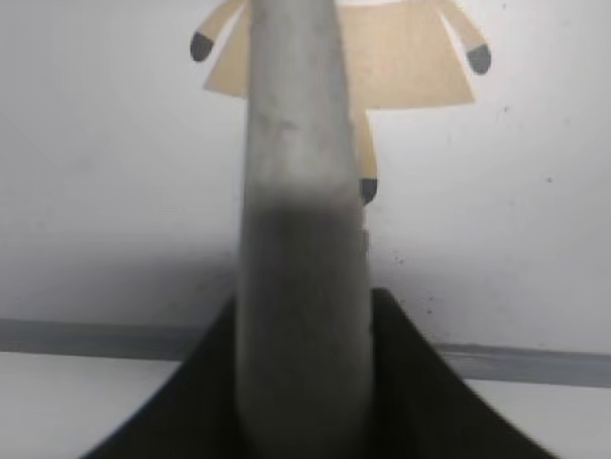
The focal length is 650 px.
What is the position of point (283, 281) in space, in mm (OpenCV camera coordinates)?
(-3, 8, 99)

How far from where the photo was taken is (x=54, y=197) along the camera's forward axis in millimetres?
163

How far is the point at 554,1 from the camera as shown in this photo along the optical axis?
0.478 feet

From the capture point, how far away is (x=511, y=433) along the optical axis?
0.248ft

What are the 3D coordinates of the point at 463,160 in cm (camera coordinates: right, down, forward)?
(3.7, -1.6, 15.2)

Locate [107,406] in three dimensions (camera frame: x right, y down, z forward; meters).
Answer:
(-0.052, 0.046, 0.174)

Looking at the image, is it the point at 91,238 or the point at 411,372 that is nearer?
the point at 411,372

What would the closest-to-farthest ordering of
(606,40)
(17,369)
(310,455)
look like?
1. (310,455)
2. (606,40)
3. (17,369)

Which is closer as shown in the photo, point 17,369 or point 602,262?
point 602,262

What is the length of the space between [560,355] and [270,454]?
91 millimetres

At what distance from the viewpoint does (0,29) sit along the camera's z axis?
159 mm

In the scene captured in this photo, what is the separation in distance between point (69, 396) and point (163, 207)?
0.058 metres

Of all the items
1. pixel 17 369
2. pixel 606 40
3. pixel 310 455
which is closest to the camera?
pixel 310 455

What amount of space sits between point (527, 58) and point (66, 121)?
0.364 ft

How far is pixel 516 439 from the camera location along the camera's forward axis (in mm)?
74

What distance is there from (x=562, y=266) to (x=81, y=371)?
0.125m

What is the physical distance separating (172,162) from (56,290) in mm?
44

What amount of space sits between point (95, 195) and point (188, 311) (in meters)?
0.037

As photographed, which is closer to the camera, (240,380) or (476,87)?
(240,380)

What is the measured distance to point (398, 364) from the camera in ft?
0.307

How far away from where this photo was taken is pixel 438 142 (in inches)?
5.99

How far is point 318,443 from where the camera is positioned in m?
0.092

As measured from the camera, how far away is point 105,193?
16.2 cm
